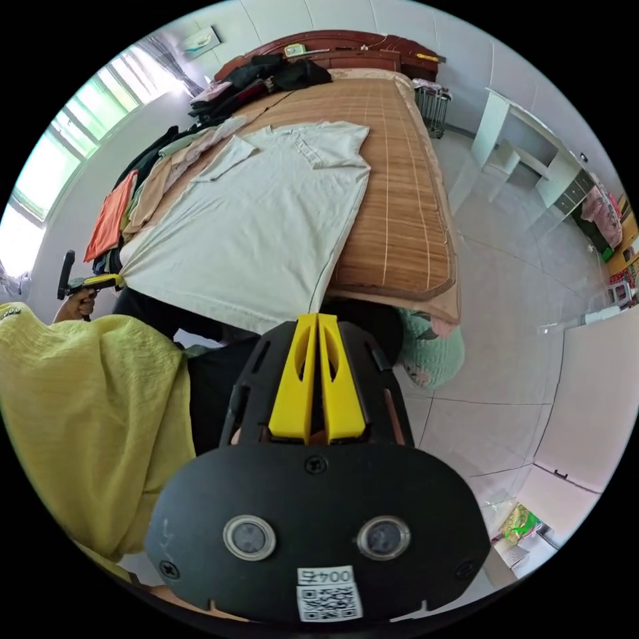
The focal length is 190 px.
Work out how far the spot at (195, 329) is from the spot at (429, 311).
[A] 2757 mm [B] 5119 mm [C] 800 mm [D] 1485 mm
[C] 800 mm
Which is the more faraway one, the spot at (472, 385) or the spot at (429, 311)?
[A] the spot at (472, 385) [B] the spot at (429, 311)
[A] the spot at (472, 385)
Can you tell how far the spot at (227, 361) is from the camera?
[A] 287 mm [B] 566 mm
[A] 287 mm
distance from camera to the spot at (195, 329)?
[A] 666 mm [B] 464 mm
[A] 666 mm
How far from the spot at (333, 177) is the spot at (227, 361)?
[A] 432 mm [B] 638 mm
[A] 432 mm
